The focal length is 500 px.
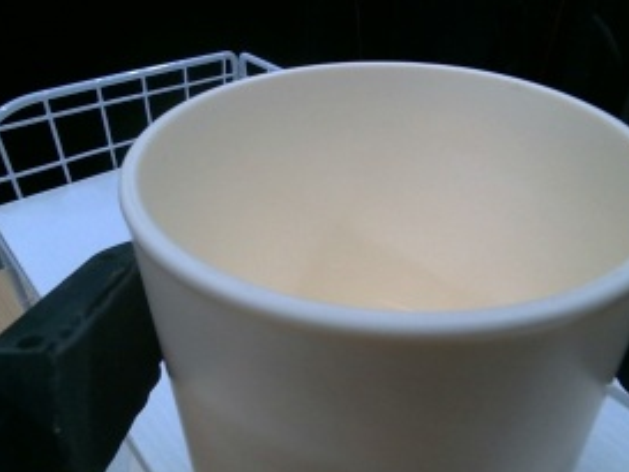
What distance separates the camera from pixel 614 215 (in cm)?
8.1

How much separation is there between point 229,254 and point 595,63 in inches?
65.36

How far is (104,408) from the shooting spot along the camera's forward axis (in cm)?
7.4

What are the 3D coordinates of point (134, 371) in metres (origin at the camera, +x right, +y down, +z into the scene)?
(-0.028, 0.022, 0.081)

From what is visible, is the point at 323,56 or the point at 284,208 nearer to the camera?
the point at 284,208

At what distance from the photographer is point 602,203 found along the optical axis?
0.084 m

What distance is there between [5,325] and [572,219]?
49.1 centimetres

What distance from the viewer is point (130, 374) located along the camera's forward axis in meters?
0.080

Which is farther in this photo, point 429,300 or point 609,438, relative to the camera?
point 609,438

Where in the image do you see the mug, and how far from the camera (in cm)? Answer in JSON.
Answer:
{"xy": [402, 291], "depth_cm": 14.3}

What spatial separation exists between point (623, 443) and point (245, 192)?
0.492ft

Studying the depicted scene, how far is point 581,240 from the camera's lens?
90 mm

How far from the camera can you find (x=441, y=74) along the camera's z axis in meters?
0.106

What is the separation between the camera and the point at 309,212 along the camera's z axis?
0.129 m

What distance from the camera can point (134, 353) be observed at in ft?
0.266

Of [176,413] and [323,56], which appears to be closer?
[176,413]

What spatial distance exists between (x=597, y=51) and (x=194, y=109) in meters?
1.625

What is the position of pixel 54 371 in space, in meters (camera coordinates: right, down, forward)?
(-0.032, 0.017, 0.063)
